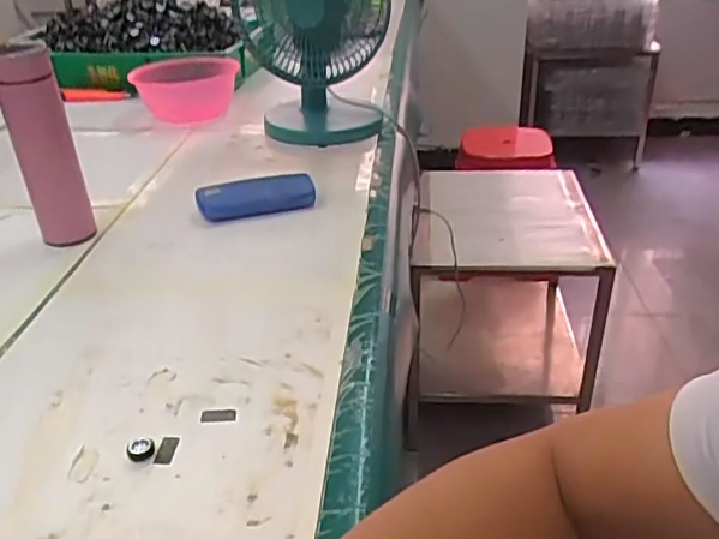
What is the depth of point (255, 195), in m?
0.88
